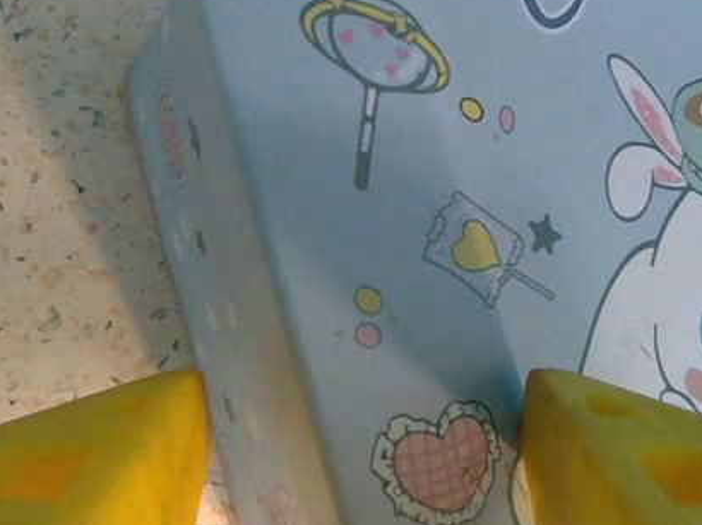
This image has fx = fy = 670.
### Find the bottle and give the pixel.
I don't see a bottle.

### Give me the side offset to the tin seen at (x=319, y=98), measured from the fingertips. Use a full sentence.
The arm's lateral step to align the jaws with the tin seen at (x=319, y=98) is 0.6 cm left.

